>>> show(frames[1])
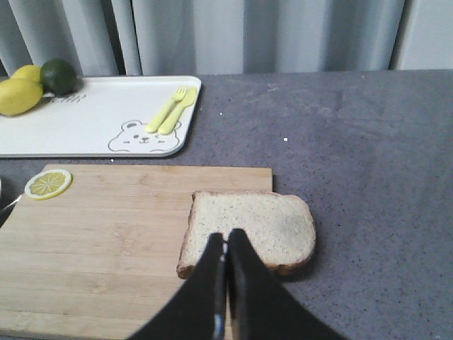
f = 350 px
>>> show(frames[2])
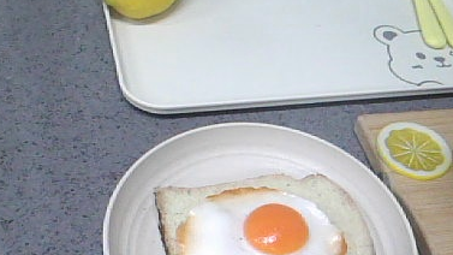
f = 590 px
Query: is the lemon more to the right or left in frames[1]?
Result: left
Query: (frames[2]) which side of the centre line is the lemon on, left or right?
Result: right
